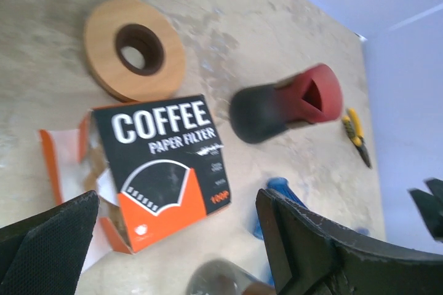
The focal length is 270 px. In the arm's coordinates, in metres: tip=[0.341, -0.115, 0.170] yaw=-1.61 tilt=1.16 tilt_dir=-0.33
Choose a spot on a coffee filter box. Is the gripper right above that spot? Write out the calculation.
Coffee filter box: pixel (168, 161)
Going straight down, the gripper lands at: (120, 199)
Error right in the picture ≈ 0.046 m
Error up in the picture ≈ 0.040 m
Picture right, in the arm's axes = (cos(yaw), sin(yaw)) = (cos(-1.61), sin(-1.61)) = (-0.039, -0.999)
Picture up, in the arm's axes = (-sin(yaw), cos(yaw)) = (0.999, -0.039)
Move = error right × picture right + error up × picture up = 0.046 × (-0.039, -0.999) + 0.040 × (0.999, -0.039) = (0.038, -0.048) m
New position = tip + move = (0.341, -0.115) + (0.038, -0.048) = (0.379, -0.163) m
Distance to move = √(0.038² + (-0.048)²) = 0.061 m
Lined up (within 0.02 m)? 0.061 ≥ 0.02, so no
